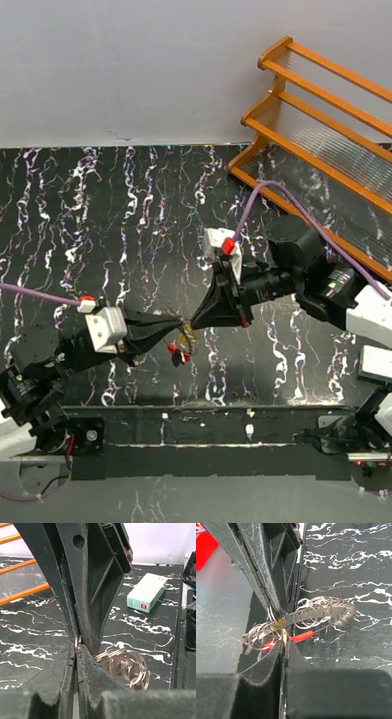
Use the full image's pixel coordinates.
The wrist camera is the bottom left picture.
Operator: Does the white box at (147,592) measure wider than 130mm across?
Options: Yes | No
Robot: No
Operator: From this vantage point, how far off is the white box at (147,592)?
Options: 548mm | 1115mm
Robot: 548mm
